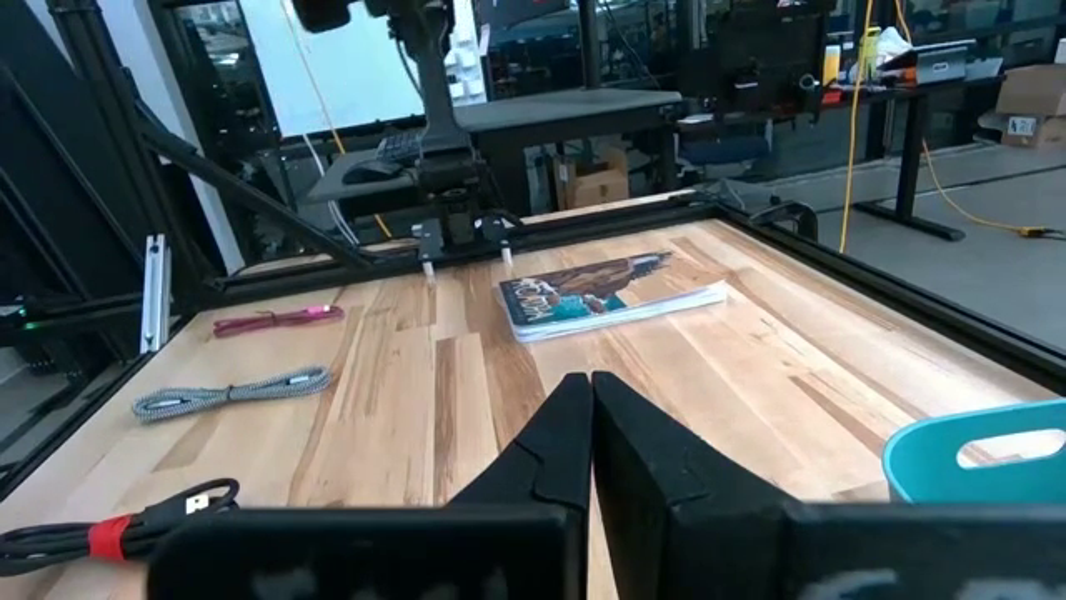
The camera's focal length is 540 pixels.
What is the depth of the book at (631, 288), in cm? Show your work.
Physical size ~ 21.4 cm
Opposite edges: (508, 313), (707, 273)
Apparent size = sqrt((707 - 508)**2 + (313 - 273)**2) = 203 px
Depth = focal length * physical size / apparent size = 540 * 21.4 / 203 = 56.9 cm
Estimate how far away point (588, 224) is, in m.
0.775
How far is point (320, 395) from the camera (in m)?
0.464
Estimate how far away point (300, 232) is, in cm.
69.4
